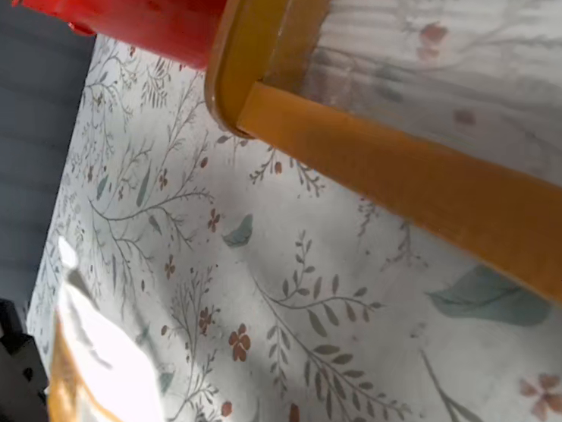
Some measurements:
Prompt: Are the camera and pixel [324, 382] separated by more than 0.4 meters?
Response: no

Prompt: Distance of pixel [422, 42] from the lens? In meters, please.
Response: 0.176

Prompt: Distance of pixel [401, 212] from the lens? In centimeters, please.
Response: 13.9

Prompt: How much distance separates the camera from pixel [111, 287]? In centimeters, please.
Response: 38.3

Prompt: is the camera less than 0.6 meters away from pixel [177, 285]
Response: yes

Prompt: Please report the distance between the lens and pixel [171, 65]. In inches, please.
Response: 14.2

